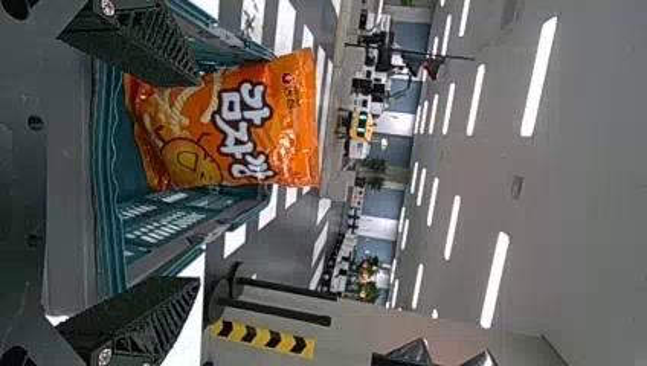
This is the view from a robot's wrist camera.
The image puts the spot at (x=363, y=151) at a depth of 932 cm.
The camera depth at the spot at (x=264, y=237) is 351 cm.
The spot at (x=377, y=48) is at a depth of 780 cm.
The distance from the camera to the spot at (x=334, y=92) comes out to 655 cm.
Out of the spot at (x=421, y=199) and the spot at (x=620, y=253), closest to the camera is the spot at (x=620, y=253).
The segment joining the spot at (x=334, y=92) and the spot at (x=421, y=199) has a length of 497 cm.
